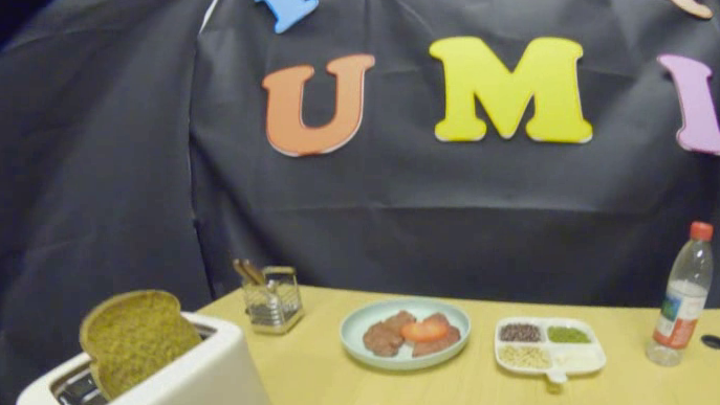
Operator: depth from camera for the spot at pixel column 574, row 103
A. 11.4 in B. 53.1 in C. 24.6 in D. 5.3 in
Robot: C
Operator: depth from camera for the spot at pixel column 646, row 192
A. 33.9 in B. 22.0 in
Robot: B
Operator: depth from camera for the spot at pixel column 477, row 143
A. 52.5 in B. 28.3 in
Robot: B
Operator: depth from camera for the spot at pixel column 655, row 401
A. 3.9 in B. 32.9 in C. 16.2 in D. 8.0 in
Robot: D
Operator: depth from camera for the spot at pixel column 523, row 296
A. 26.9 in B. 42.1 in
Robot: A
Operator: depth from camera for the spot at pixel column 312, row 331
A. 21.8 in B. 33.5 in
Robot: A
